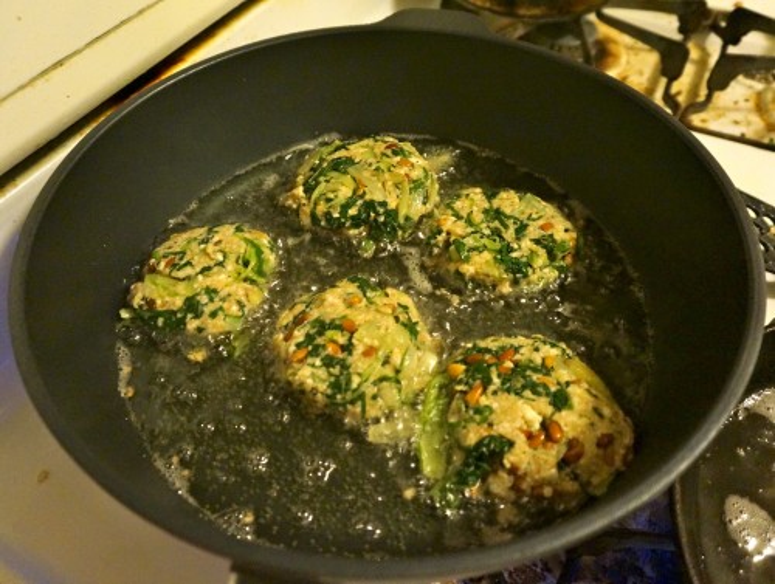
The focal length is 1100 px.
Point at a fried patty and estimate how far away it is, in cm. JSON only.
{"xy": [358, 353], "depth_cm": 43.7}
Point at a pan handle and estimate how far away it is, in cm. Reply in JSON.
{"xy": [437, 22], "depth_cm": 51.3}
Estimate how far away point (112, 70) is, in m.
0.452
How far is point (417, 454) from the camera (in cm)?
42.3
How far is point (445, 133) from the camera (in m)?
0.530
